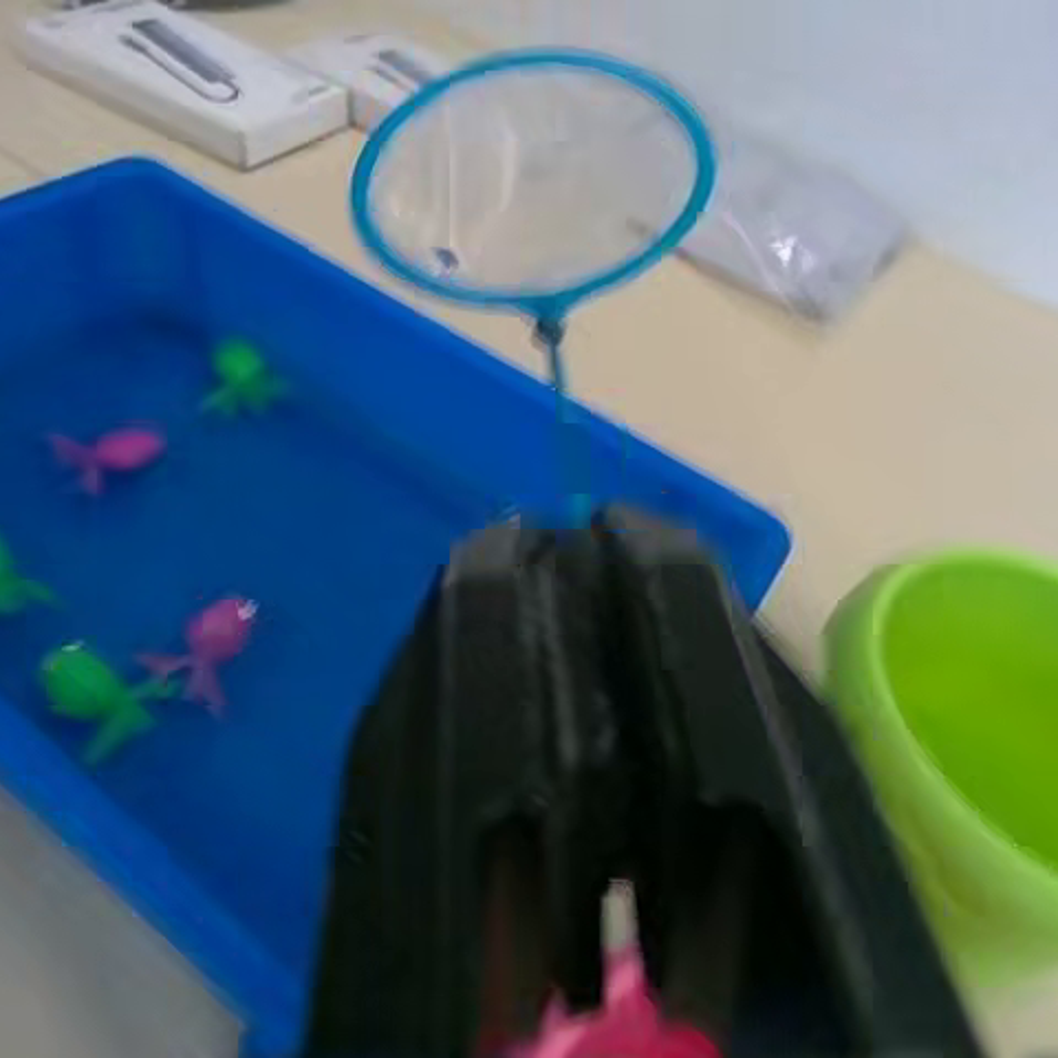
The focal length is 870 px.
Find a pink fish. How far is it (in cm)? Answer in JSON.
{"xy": [126, 450], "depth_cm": 29.7}
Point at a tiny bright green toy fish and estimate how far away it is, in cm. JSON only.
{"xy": [247, 386], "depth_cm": 33.4}
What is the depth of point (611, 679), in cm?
6.9
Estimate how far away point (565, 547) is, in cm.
7.9
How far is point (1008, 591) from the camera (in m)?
0.217
